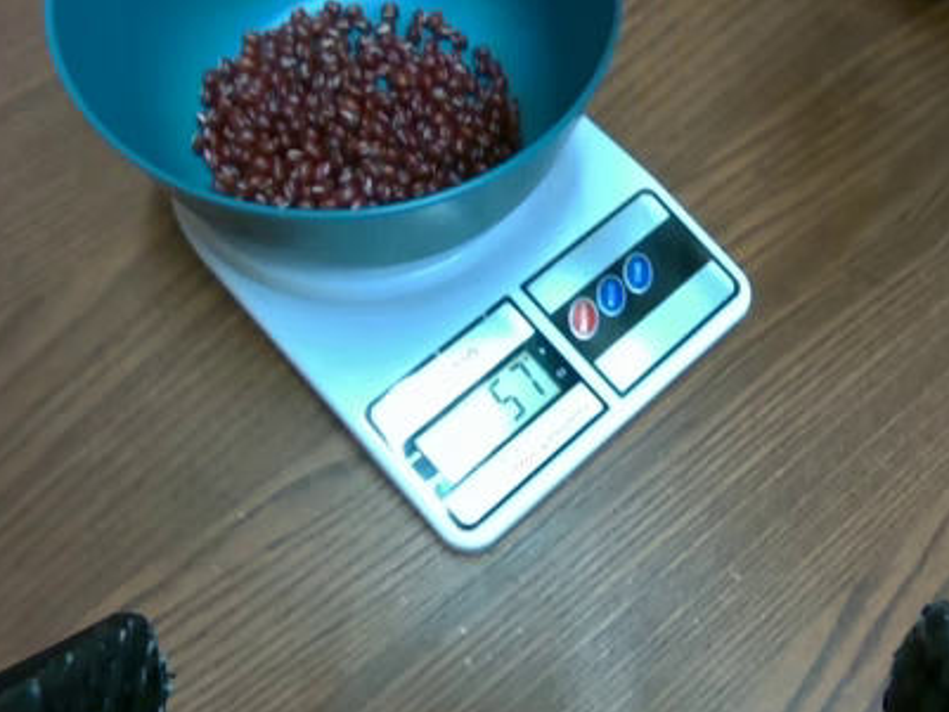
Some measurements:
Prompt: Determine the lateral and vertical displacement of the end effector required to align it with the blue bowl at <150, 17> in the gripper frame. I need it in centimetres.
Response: 13.1 cm left, 7.1 cm up

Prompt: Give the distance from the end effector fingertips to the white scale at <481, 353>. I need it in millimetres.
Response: Approx. 186 mm

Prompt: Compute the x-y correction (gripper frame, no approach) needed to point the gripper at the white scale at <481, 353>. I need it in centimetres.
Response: 2.1 cm left, 3.8 cm down

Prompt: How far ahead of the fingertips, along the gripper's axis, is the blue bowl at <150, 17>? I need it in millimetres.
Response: Approx. 214 mm

